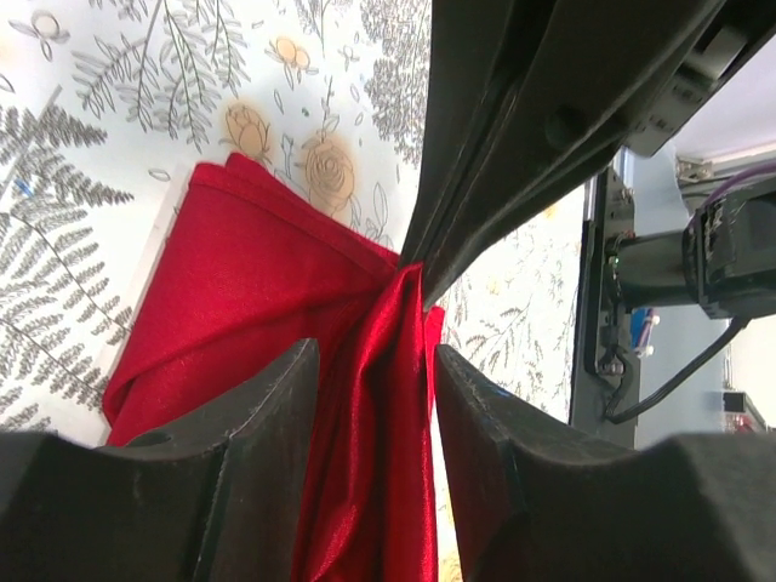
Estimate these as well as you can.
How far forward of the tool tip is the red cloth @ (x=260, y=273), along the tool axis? ~1 in
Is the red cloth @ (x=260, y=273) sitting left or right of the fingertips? Left
